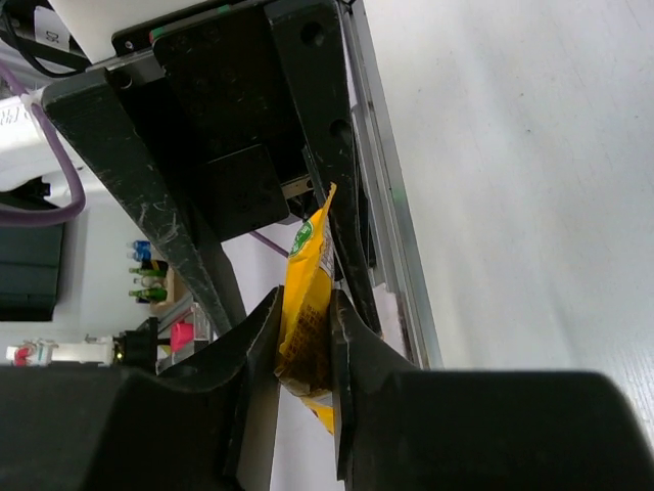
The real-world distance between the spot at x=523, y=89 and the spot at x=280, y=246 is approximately 39.6 centimeters.
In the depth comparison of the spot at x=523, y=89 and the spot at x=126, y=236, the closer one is the spot at x=523, y=89.
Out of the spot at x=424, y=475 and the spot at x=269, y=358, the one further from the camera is the spot at x=269, y=358.
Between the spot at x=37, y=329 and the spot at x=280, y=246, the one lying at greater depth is the spot at x=37, y=329.
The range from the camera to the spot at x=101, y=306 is 202.3 centimeters.
